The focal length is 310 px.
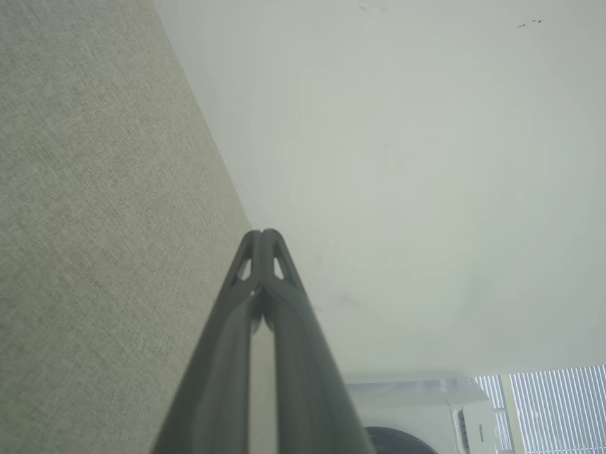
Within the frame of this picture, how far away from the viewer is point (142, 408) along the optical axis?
0.632 ft

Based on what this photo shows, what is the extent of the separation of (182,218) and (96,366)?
0.14m

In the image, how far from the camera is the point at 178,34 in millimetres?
504

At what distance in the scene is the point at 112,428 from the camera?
0.552 feet

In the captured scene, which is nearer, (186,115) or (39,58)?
(39,58)

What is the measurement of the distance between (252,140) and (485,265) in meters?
0.69

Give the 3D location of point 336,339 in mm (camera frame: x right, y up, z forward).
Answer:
(108, -369, 1042)

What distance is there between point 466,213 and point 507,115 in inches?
9.15

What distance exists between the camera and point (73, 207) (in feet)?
0.54

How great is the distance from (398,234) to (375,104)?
1.097 feet

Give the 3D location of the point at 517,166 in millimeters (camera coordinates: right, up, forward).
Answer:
(454, 129, 683)

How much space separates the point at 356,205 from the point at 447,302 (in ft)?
1.49

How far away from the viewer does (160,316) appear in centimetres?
22.4

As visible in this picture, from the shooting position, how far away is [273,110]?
23.26 inches

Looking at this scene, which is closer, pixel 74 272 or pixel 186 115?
pixel 74 272

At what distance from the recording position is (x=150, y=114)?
259mm

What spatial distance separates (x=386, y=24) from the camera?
1.671 ft

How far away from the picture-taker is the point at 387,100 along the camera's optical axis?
586 mm

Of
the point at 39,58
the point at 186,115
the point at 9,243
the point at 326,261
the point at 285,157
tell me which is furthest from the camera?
the point at 326,261

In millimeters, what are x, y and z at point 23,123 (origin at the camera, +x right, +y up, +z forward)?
(-144, 54, 141)

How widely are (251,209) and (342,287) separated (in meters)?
0.36

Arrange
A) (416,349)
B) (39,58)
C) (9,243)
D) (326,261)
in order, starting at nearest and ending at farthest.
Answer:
(9,243), (39,58), (326,261), (416,349)

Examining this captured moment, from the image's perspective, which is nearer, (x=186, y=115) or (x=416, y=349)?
(x=186, y=115)
